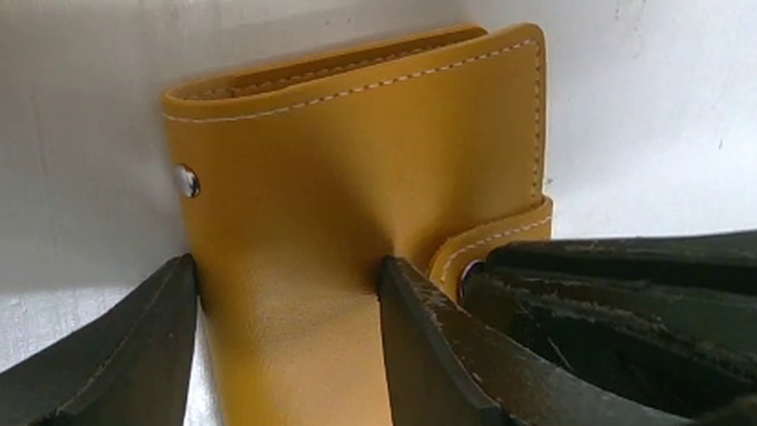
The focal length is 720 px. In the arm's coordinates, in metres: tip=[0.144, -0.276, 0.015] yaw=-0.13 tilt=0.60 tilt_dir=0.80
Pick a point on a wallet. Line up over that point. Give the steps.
Wallet: pixel (322, 164)
Where the gripper would land: (286, 272)
Offset right in the picture ≈ 0.004 m
Offset up in the picture ≈ 0.026 m
Picture right, in the arm's axes = (cos(yaw), sin(yaw)) = (cos(-0.13), sin(-0.13)) = (0.992, -0.130)
Picture up, in the arm's axes = (-sin(yaw), cos(yaw)) = (0.130, 0.992)
Move = offset right · picture right + offset up · picture up = 0.004 · (0.992, -0.130) + 0.026 · (0.130, 0.992) = (0.007, 0.025) m
Goal = tip + move = (0.144, -0.276) + (0.007, 0.025) = (0.151, -0.251) m
Distance to move = √(0.007² + 0.025²) = 0.026 m
Lined up before the move (within 0.02 m)? 0.026 ≥ 0.02, so no
